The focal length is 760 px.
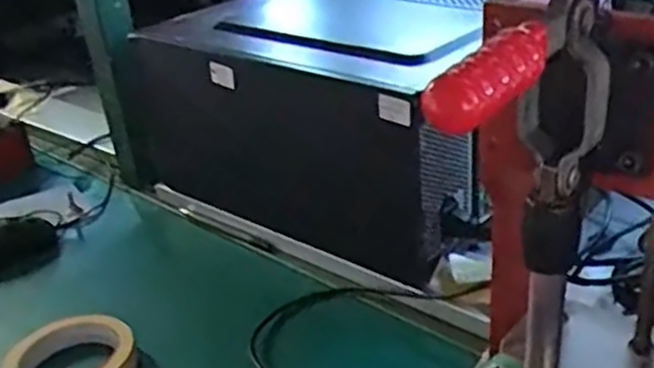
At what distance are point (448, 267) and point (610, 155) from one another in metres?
0.35

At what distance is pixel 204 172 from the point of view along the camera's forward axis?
2.684 feet

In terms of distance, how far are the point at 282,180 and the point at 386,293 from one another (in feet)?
0.76

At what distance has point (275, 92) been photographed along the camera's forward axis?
2.506 ft

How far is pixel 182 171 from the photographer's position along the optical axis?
818 mm

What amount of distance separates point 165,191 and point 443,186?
343 millimetres

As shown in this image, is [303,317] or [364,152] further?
[364,152]

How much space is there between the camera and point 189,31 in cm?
73.6

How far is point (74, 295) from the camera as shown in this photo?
2.481 feet

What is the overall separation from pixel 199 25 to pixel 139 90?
111 mm

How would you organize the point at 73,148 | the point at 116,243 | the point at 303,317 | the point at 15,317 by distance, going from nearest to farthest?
the point at 303,317
the point at 15,317
the point at 116,243
the point at 73,148

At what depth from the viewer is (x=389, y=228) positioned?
88.6 centimetres

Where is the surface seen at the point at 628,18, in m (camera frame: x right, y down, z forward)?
(0.115, -0.063, 0.287)

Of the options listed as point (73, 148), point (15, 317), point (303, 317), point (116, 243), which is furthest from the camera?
point (73, 148)

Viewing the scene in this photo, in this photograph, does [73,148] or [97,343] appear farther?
[73,148]

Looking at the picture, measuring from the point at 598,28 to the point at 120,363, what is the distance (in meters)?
0.46

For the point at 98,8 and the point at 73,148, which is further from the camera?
the point at 73,148

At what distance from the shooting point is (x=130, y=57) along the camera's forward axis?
80.2cm

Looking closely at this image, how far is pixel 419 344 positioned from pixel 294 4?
17.80 inches

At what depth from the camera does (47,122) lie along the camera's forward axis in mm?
1130

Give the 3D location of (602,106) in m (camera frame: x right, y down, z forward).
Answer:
(0.103, -0.029, 0.280)

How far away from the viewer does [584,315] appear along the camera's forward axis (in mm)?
421

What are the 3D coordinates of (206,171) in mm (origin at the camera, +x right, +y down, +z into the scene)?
(-128, -13, 816)
